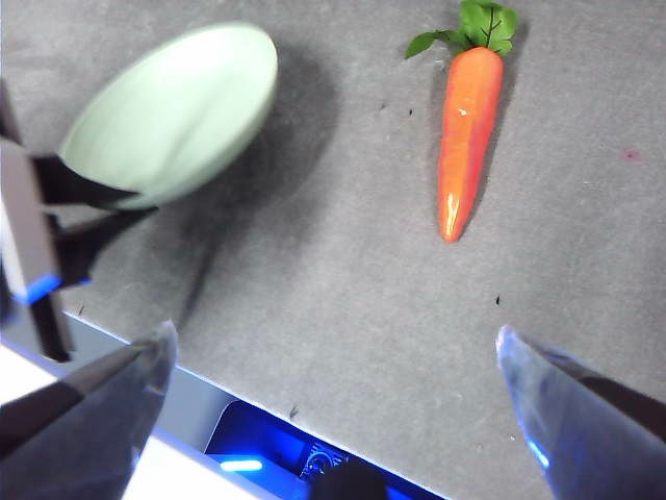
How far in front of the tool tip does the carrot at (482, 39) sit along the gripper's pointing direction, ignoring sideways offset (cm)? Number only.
26.5
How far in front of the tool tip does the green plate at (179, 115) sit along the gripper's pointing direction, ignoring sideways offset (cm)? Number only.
28.8
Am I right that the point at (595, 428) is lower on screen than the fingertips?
yes
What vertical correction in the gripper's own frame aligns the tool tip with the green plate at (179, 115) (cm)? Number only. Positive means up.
+3.4
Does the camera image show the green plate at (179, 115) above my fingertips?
yes
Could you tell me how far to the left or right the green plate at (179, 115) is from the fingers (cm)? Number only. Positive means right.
-13.3
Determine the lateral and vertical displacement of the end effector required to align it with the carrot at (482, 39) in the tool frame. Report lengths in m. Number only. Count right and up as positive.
(+0.105, +0.091)
